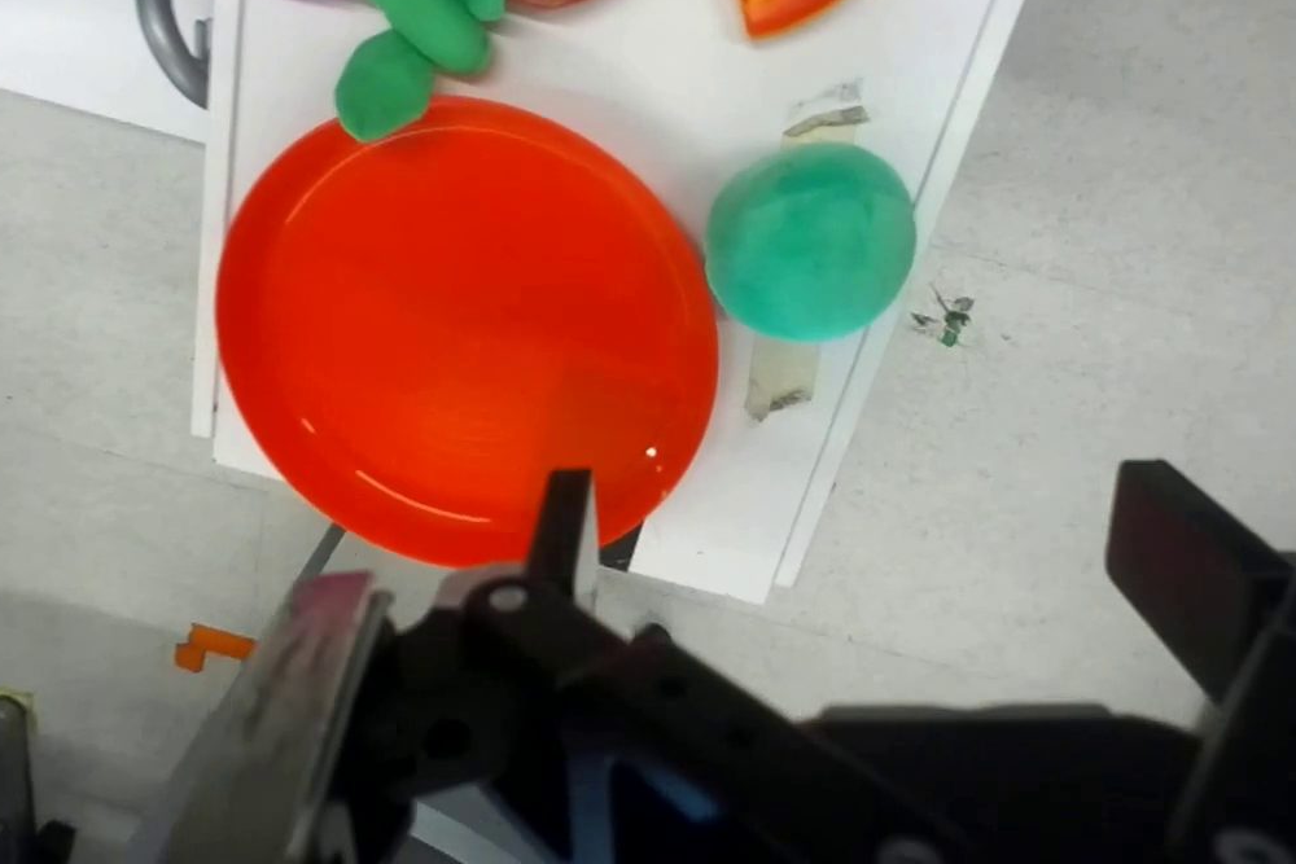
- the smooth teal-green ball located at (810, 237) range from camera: 0.283 m.
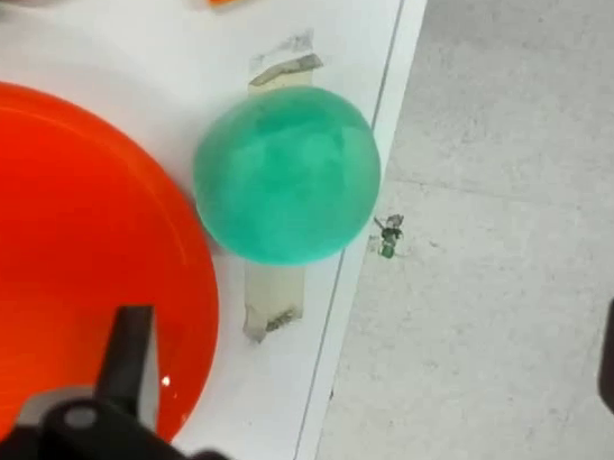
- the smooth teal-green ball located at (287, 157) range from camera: 0.274 m.
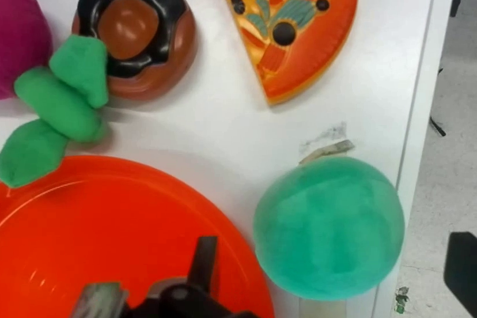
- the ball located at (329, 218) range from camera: 0.168 m.
